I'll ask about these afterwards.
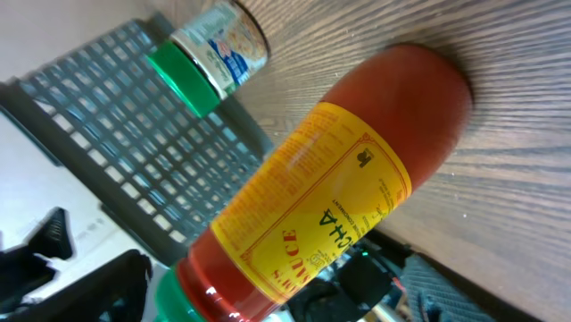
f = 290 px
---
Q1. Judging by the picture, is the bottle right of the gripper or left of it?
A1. Right.

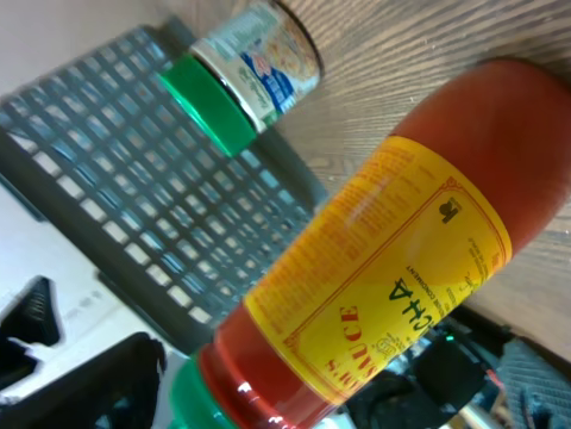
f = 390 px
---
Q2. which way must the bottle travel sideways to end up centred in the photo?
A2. Left.

